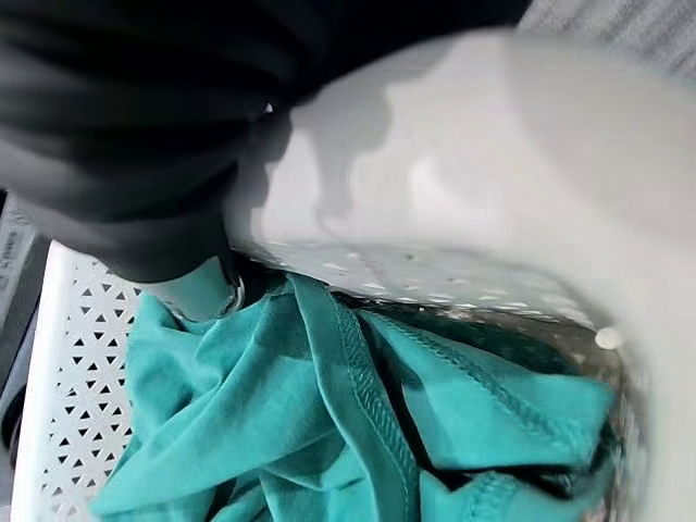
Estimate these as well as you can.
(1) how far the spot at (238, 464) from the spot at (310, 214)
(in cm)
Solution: 7.3
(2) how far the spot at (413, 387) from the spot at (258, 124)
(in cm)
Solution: 7.2
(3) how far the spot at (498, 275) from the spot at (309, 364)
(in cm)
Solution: 5.4
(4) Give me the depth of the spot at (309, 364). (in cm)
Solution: 9.6
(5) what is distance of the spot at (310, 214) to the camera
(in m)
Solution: 0.067
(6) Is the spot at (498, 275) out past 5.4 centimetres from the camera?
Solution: yes
